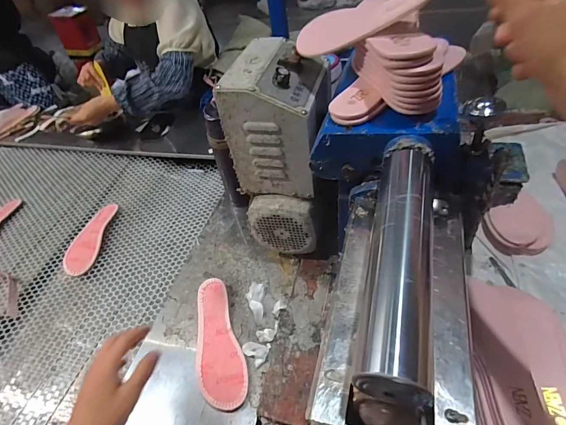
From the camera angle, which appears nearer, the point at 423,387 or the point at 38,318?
the point at 423,387

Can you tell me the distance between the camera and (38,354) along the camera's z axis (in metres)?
0.684

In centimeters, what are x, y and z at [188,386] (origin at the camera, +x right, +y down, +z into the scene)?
(-16.1, 29.6, 57.0)

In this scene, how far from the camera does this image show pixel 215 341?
0.607 m

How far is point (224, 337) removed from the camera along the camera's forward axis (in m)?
0.608

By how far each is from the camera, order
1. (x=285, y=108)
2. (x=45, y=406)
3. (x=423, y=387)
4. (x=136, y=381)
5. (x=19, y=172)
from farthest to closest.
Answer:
(x=19, y=172)
(x=45, y=406)
(x=285, y=108)
(x=136, y=381)
(x=423, y=387)

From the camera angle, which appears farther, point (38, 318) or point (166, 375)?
point (38, 318)

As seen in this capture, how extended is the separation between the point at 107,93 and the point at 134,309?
76.3cm

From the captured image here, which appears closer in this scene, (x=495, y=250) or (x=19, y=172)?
(x=495, y=250)

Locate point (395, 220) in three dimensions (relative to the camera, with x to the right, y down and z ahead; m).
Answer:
(0.107, 0.007, 0.316)

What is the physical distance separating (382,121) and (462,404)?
0.302 metres

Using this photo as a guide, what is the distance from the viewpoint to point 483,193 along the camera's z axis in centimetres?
42.7

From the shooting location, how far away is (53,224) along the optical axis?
932mm

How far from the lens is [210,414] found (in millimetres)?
537

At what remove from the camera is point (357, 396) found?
27.7 cm

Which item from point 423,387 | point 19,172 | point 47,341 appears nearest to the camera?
point 423,387

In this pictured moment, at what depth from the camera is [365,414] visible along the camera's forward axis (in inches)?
10.48

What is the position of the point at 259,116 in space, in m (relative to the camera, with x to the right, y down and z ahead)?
(-0.034, -0.141, 0.493)

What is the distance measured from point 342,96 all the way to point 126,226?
71.3 centimetres

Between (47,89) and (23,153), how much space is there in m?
0.617

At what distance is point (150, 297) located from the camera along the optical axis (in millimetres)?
745

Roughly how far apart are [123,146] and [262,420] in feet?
3.414

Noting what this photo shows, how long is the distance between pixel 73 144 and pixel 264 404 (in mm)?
1112
